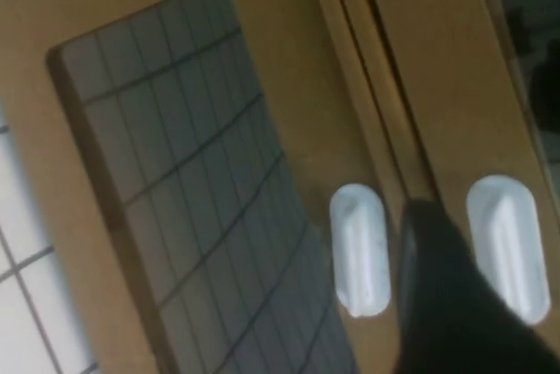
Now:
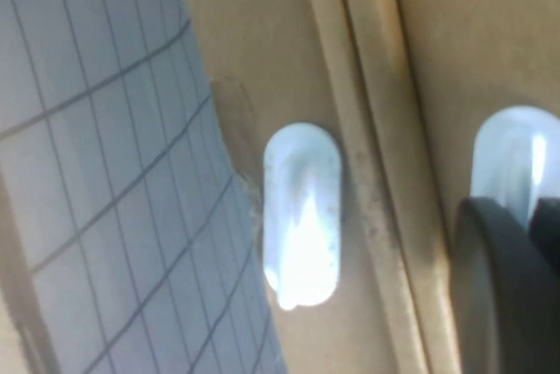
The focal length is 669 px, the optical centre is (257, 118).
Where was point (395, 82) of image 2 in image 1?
[416, 155]
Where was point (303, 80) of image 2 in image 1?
[354, 156]
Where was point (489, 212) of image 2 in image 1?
on the gripper
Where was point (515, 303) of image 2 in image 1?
on the gripper
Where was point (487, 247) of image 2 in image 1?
on the gripper
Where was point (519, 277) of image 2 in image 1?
on the gripper
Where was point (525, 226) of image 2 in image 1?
on the gripper
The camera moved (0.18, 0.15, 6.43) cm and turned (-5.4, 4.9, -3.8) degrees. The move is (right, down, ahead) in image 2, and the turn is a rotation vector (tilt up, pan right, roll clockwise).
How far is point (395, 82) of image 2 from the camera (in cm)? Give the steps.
Match in image 1: (416, 155)
Lens distortion: small
Corrected for the turn = (416, 155) rotated by (5.4, -4.9, 3.8) degrees = (356, 100)
Disparity in x = 356 - 395 = -39 px
Pixels from centre = 356 - 257 = 99 px
Depth = (focal length * move right - pixels from centre * move ahead) / disparity = (669 * 0.18 - 99 * 6.43) / (-39) = (120.42 - 636.57) / (-39) = -516.15 / (-39) = 13.2 cm
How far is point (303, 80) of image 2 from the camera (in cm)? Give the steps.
Match in image 1: (354, 156)
Lens distortion: small
Corrected for the turn = (354, 156) rotated by (5.4, -4.9, 3.8) degrees = (295, 97)
Disparity in y = 97 - 80 = 17 px
Pixels from centre = 97 - 118 = -21 px
Depth = (focal length * move down - pixels from centre * move ahead) / disparity = (669 * 0.15 - (-21) * 6.43) / 17 = (100.35 - (-135.03)) / 17 = 235.38 / 17 = 13.8 cm
